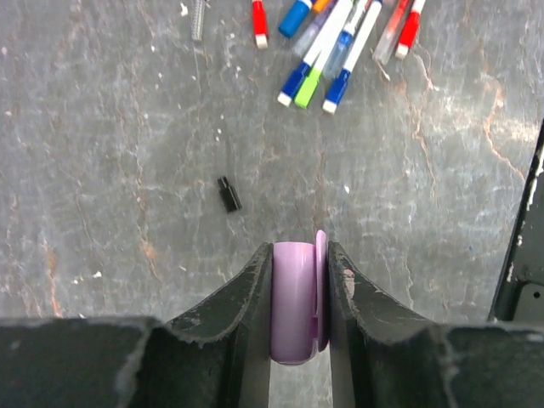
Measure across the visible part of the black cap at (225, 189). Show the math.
Physical size ≈ 3.5 cm
Edge pixels: (221, 176), (234, 211)
Size in the image = sqrt((234 - 221)^2 + (211 - 176)^2) = 37 px
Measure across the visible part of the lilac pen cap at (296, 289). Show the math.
Physical size ≈ 4.0 cm
Edge pixels: (295, 365), (298, 242)
Size in the image = sqrt((298 - 295)^2 + (365 - 242)^2) = 123 px
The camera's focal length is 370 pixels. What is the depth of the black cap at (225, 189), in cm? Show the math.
Distance from the camera = focal length * physical size / size in the image = 370 * 3.5 / 37 = 35.0 cm
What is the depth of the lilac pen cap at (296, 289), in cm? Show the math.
Distance from the camera = focal length * physical size / size in the image = 370 * 4.0 / 123 = 12.0 cm
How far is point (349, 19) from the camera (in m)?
0.33
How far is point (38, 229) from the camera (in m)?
0.36
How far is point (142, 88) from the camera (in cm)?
34.7
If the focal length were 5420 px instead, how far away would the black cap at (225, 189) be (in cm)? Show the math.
Distance from the camera = focal length * physical size / size in the image = 5420 * 3.5 / 37 = 512.7 cm
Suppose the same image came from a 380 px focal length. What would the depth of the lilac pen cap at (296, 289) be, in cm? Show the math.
Distance from the camera = focal length * physical size / size in the image = 380 * 4.0 / 123 = 12.4 cm
